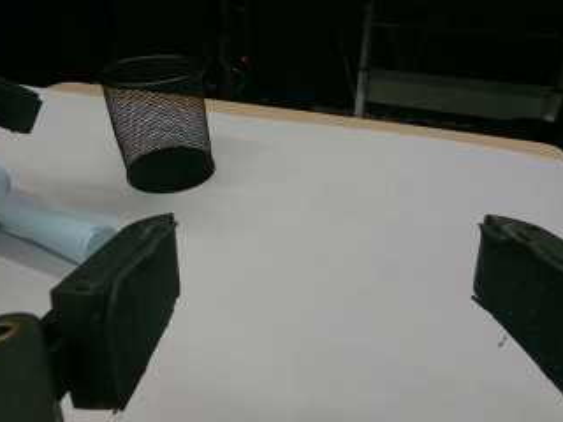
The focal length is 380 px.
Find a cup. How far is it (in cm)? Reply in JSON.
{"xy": [152, 83], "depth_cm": 28.4}
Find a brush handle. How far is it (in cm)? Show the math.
Position in the image: (73, 234)
Edges: (43, 245), (53, 211)
Size in the image = sqrt((53 - 43)^2 + (245 - 211)^2) = 35 px
Physical size: about 2.4 cm
Depth = focal length * physical size / size in the image = 380 * 2.4 / 35 = 26.1 cm
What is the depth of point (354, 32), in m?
1.704
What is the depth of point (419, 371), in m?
0.200
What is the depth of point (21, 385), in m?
0.048
